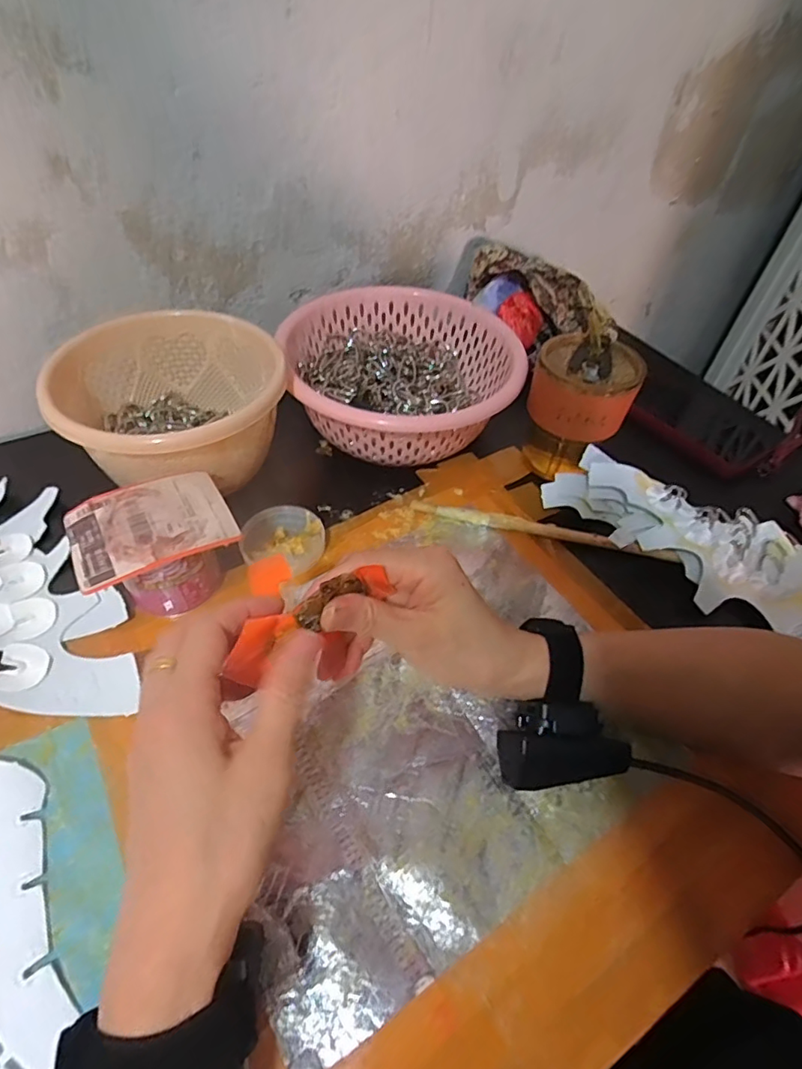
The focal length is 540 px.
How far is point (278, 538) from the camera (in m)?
0.418
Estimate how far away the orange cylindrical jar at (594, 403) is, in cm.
45.6
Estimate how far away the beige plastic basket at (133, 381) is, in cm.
44.5
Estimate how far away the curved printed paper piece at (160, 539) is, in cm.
35.1
